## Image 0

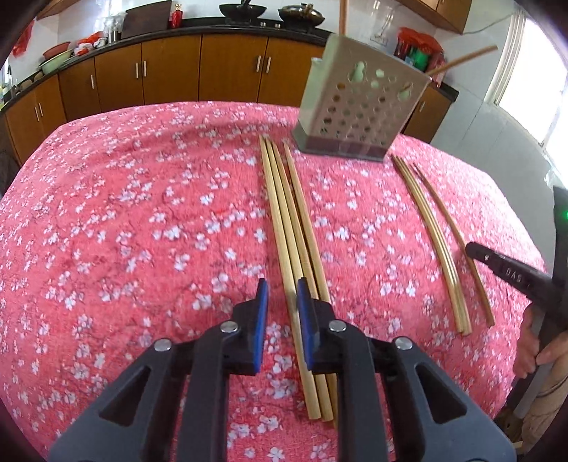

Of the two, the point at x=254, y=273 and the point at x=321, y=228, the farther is the point at x=321, y=228.
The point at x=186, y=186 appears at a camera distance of 17 cm.
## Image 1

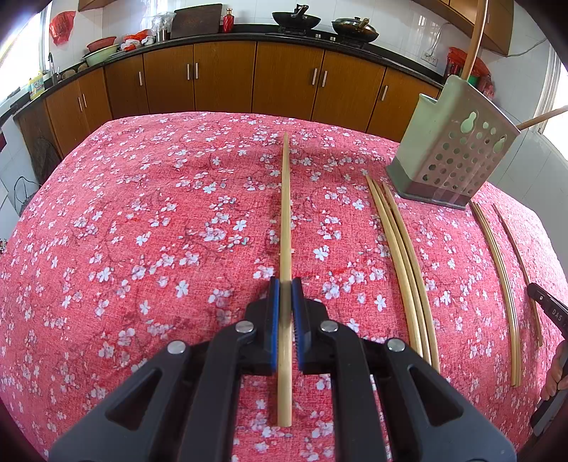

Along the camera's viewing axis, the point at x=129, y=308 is 10 cm out.
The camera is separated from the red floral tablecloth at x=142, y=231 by 14 cm.
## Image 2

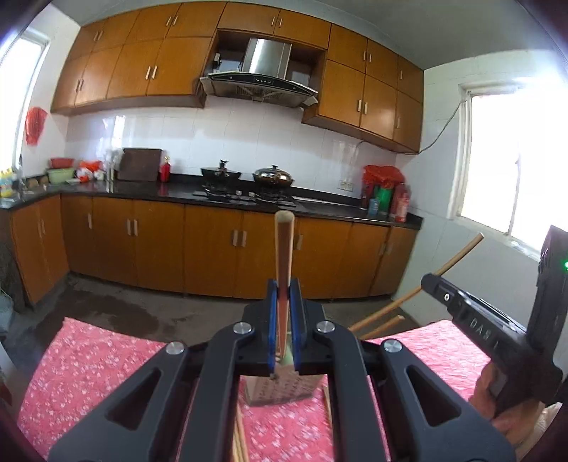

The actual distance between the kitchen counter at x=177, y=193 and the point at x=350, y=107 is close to 147 cm.
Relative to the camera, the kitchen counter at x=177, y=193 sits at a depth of 135 cm.
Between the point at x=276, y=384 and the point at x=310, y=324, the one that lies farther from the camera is the point at x=276, y=384.
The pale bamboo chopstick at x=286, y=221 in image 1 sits 16 cm from the camera.
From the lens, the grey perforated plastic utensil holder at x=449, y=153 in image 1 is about 16 cm away.
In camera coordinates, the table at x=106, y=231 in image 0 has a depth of 13 cm.
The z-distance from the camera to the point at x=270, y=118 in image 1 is 28 cm.
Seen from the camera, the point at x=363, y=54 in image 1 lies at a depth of 87 cm.
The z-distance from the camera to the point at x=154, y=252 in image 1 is 13 cm.
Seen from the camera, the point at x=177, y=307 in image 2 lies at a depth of 139 cm.
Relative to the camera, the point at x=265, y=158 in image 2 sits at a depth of 186 cm.
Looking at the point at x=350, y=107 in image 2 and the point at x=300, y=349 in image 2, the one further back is the point at x=350, y=107 in image 2.
